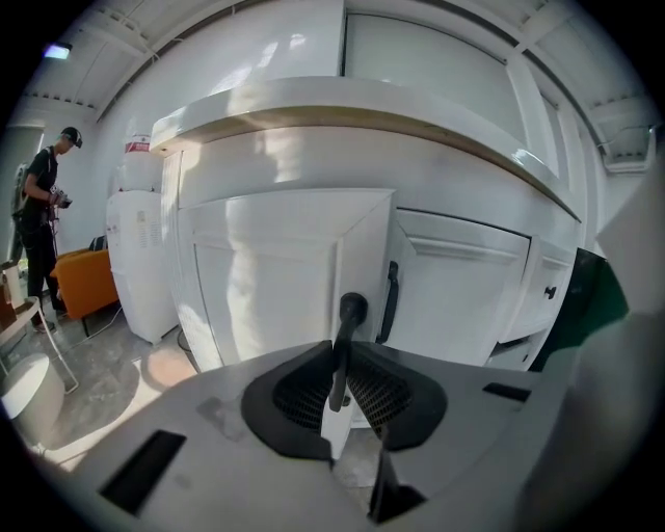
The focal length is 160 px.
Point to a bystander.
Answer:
(42, 196)

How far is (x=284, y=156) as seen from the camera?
0.156m

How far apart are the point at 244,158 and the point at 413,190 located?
20.8 cm

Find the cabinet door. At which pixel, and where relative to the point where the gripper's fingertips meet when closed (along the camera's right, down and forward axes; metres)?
(270,280), offset (-0.088, -0.034, 0.077)

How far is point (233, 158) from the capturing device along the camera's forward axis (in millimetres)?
155

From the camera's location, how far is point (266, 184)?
0.165 metres

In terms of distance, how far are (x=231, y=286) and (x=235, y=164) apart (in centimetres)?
16.3

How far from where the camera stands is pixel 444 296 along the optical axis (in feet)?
0.647

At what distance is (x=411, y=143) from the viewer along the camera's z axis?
14.7cm

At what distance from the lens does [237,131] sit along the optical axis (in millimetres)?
141

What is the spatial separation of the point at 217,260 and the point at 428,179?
295 millimetres

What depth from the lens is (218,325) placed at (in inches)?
8.57

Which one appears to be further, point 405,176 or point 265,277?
point 265,277

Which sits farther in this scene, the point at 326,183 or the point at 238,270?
the point at 238,270

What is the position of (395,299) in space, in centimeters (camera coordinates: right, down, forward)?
(6.9, 4.0, 17.1)

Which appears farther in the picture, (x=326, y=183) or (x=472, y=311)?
(x=472, y=311)

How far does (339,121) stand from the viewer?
138mm

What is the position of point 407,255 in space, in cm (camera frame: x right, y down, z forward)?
(9.0, -1.2, 18.4)

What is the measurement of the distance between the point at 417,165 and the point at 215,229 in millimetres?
267
